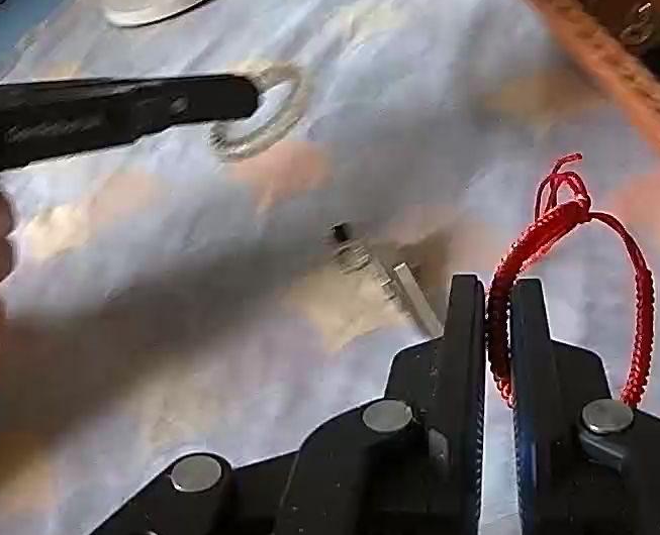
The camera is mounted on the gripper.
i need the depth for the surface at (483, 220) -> About 10.6 in
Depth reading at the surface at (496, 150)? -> About 11.5 in
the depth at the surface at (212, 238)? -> About 12.3 in
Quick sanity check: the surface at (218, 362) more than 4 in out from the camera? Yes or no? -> Yes
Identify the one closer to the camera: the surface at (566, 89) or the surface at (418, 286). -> The surface at (418, 286)
